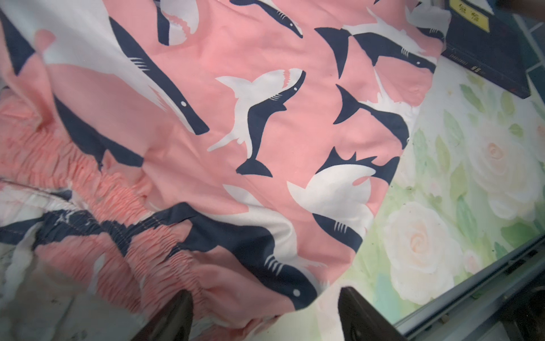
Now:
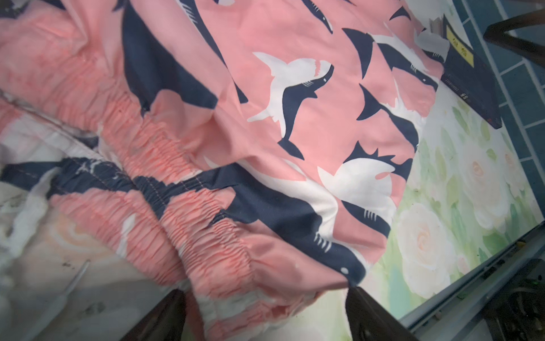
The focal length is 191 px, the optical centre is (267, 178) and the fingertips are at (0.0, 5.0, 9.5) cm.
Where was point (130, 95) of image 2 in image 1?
[86, 155]
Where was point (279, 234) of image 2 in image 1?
[238, 257]
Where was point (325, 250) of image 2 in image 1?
[275, 274]
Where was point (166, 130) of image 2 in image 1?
[120, 180]
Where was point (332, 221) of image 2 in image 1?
[292, 241]
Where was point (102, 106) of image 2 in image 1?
[65, 168]
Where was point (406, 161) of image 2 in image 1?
[390, 161]
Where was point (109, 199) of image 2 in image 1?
[83, 243]
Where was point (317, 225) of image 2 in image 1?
[270, 248]
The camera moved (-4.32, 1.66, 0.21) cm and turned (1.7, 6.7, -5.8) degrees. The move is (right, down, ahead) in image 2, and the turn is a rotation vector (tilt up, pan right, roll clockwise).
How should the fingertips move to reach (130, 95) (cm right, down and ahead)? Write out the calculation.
In image 1: (86, 155)
Lens distortion: small
With the camera's turn undone = (86, 155) rotated by (-1.7, -6.7, 5.8) degrees = (43, 136)
Disparity in x = 43 − 130 = -87 px
Pixels from centre = 43 − 267 = -224 px
Depth = (focal length × move right − pixels from centre × move ahead) / disparity = (191 × (-4.32) − (-224) × 0.21) / (-87) = (-825.12 − (-47.04)) / (-87) = -778.08 / (-87) = 8.9 cm
Right of the camera ≈ -6.4 cm
Down from the camera ≈ -3.7 cm
Offset = (right, down, depth) − fingertips = (-6.4, -3.7, 8.9) − (0.0, 5.0, 9.5) = (-6.4, -8.7, -0.6) cm
Between the fingers? no
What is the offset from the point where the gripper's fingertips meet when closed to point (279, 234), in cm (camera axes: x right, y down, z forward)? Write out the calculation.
In image 1: (238, 257)
Lens distortion: small
With the camera's turn undone = (238, 257) rotated by (-1.7, -6.7, 5.8) degrees = (206, 261)
Disparity in x = 206 − 279 = -73 px
Pixels from centre = 206 − 267 = -61 px
Depth = (focal length × move right − pixels from centre × move ahead) / disparity = (191 × (-4.32) − (-61) × 0.21) / (-73) = (-825.12 − (-12.81)) / (-73) = -812.31 / (-73) = 11.1 cm
Right of the camera ≈ 0.7 cm
Down from the camera ≈ 3.0 cm
Offset = (right, down, depth) − fingertips = (0.7, 3.0, 11.1) − (0.0, 5.0, 9.5) = (0.7, -2.0, 1.6) cm
Between the fingers? no
